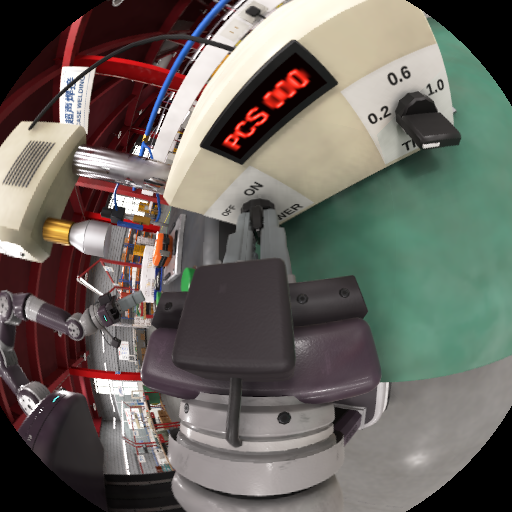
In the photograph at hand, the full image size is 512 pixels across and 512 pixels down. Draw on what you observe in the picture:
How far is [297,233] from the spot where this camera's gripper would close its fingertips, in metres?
0.049

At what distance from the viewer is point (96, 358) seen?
22.771 feet

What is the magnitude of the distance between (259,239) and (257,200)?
0.109 ft

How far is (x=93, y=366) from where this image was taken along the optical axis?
21.458ft

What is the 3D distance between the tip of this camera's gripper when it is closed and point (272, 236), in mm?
44

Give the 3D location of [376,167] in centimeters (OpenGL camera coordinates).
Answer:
(9.5, 7.0, -10.6)

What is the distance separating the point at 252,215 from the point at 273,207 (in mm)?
24

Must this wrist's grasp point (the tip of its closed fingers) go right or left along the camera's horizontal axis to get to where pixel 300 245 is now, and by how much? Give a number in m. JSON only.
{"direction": "right", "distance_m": 0.042}

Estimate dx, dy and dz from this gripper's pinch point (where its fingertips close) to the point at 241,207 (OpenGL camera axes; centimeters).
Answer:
(-1.6, 1.6, -0.2)

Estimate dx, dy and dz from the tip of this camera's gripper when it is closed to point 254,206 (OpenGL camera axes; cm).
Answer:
(-0.4, 1.2, 1.3)

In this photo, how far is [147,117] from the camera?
42.208 ft

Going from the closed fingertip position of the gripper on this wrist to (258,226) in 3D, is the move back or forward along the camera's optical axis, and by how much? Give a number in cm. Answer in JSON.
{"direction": "back", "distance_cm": 2.1}

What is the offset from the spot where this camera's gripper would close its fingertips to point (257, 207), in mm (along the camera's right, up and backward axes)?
(-2, 11, 16)

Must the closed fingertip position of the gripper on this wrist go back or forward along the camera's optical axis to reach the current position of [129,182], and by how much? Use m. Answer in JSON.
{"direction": "forward", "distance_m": 0.164}

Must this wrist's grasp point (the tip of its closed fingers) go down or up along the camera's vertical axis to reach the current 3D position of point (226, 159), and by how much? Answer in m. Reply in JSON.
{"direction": "up", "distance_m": 0.035}

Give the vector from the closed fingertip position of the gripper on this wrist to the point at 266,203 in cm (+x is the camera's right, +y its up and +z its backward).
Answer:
(0.6, 1.6, 1.0)

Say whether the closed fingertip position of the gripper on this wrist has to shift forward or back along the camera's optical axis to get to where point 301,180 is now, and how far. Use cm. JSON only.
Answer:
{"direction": "back", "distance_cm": 2.9}

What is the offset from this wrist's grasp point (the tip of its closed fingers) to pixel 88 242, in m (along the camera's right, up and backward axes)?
(-0.304, -0.004, -0.065)

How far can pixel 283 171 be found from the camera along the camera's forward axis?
11.8cm
